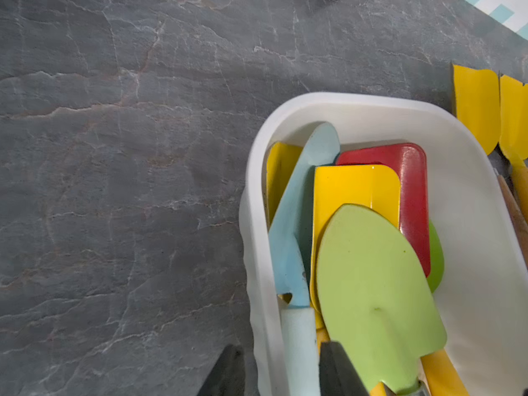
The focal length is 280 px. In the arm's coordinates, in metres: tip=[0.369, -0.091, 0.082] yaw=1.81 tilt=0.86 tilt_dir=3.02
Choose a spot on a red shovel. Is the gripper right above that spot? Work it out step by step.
Red shovel: at (401, 156)
Spot straight below the gripper: (260, 355)
Offset right in the image ≈ 0.103 m
Offset up in the image ≈ 0.105 m
Image right, in the arm's axes = (cos(yaw), sin(yaw)) = (cos(1.81), sin(1.81)) = (-0.237, 0.972)
Image up, in the arm's axes = (-sin(yaw), cos(yaw)) = (-0.972, -0.237)
Move = offset right * image right + offset up * image up = 0.103 * (-0.237, 0.972) + 0.105 * (-0.972, -0.237) = (-0.126, 0.075) m
New position = tip + move = (0.369, -0.091) + (-0.126, 0.075) = (0.243, -0.016) m
Length of the move = sqrt((-0.126)^2 + 0.075^2) = 0.147 m
Lined up (within 0.02 m)? 0.147 >= 0.02, so no
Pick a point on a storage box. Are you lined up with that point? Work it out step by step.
Storage box: at (498, 343)
Spot straight below the gripper: (260, 355)
Offset right in the image ≈ 0.174 m
Offset up in the image ≈ -0.007 m (as if seen from straight overhead; perspective puts the point's pixel above the landing spot)
Image right, in the arm's axes = (cos(yaw), sin(yaw)) = (cos(1.81), sin(1.81)) = (-0.237, 0.972)
Image up, in the arm's axes = (-sin(yaw), cos(yaw)) = (-0.972, -0.237)
Move = offset right * image right + offset up * image up = 0.174 * (-0.237, 0.972) + (-0.007) * (-0.972, -0.237) = (-0.034, 0.171) m
New position = tip + move = (0.369, -0.091) + (-0.034, 0.171) = (0.335, 0.080) m
Length of the move = sqrt((-0.034)^2 + 0.171^2) = 0.174 m
Lined up (within 0.02 m)? 0.174 >= 0.02, so no
